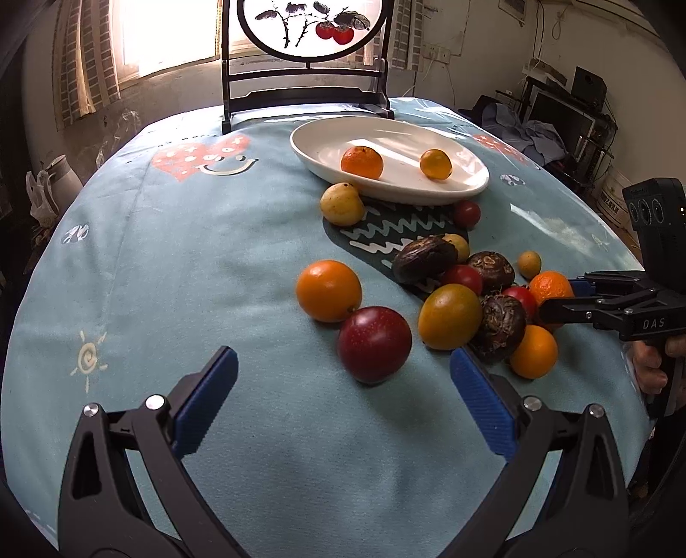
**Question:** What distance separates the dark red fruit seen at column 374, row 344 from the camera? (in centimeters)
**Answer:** Roughly 12.0 cm from the viewpoint.

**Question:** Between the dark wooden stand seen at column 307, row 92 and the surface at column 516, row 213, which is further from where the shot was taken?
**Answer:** Looks like the dark wooden stand seen at column 307, row 92.

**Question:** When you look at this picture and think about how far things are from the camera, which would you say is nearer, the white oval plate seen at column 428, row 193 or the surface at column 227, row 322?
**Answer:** Closer: the surface at column 227, row 322

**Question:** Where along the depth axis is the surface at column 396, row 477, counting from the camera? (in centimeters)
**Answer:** I'd say 10.0 cm.

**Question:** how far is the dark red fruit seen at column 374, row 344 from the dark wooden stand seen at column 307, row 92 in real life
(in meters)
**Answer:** My estimate is 0.550 m.

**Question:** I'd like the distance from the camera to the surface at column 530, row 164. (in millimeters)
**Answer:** That's 442 mm.

